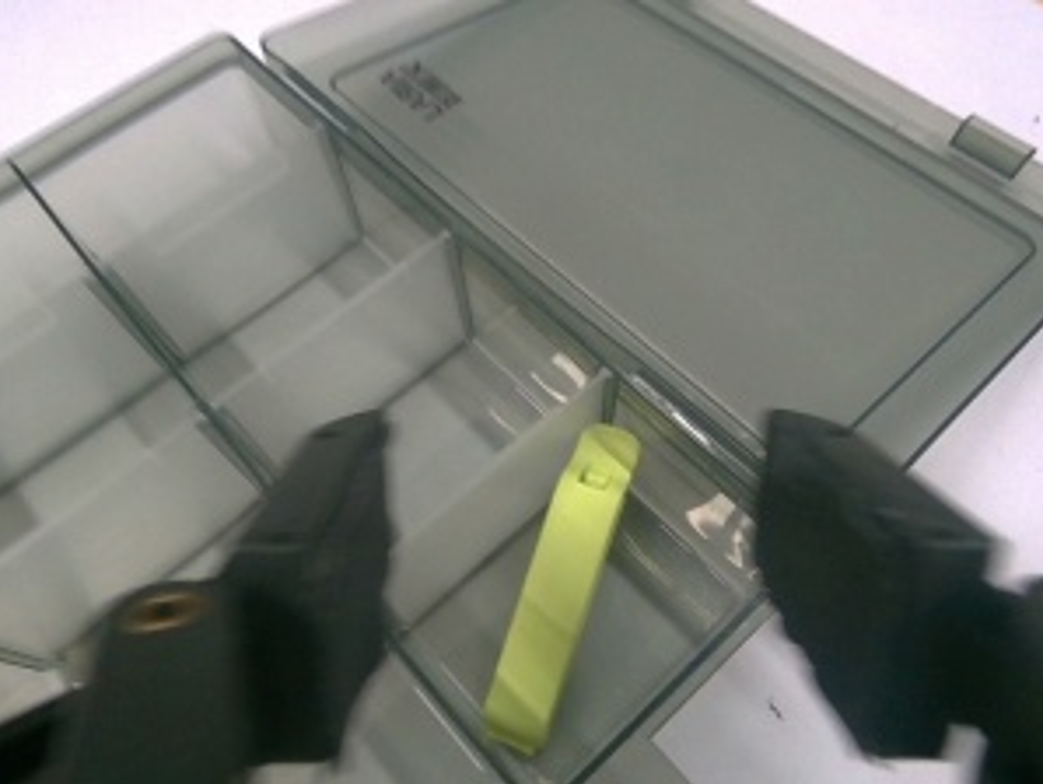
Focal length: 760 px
Before I go further, how long is the green clip, in centimetres? A rough figure will do. The overall length of the green clip works out to 7 cm.
Estimate depth: the green clip. (in centimetres) A rough figure will do. The range from the camera to the green clip is 15 cm.
Please report the distance between the lens and the box lid. (in centimetres) A rough figure will do. Measured from the camera, the box lid is 20 cm away.
